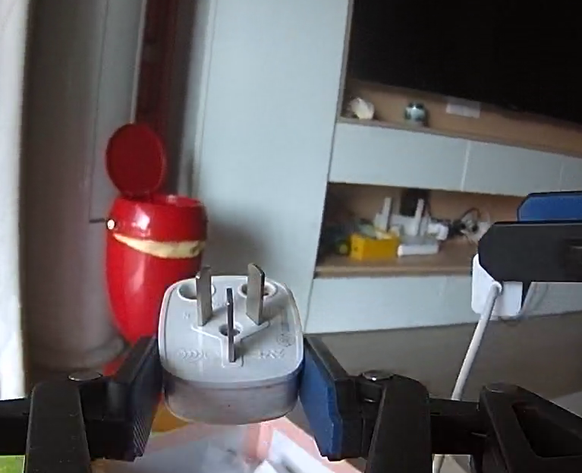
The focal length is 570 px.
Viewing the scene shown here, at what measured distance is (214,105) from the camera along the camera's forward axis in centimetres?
168.4

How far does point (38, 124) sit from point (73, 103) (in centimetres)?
10.7

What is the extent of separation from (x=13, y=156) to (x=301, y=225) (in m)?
1.019

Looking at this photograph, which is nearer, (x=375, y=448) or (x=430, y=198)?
(x=375, y=448)

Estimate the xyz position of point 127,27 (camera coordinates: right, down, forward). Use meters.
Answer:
(-0.426, -0.555, 1.393)

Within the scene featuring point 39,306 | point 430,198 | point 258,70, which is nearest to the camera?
point 39,306

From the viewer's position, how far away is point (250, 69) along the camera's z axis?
66.30 inches

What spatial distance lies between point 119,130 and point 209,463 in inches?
44.14

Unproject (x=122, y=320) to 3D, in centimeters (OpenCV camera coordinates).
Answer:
(-41.6, 21.1, 136.4)

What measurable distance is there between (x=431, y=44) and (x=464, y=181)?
0.534 m

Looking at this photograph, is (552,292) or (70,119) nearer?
(70,119)

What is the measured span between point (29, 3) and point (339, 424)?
3.888ft

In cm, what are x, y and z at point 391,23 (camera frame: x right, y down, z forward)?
(36.7, -74.3, 189.3)

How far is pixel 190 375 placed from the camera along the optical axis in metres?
0.125

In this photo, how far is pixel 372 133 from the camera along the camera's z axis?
1.912 metres

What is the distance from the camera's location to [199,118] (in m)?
1.687

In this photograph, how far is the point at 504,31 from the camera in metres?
2.104

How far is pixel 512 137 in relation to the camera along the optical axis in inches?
90.80

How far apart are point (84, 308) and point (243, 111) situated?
75.8cm

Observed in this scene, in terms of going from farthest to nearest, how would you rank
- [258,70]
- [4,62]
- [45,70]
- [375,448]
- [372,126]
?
[372,126] → [258,70] → [45,70] → [4,62] → [375,448]

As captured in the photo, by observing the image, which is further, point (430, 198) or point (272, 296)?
point (430, 198)

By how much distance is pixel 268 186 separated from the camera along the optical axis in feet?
5.948

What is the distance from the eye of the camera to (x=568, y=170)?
7.725 feet
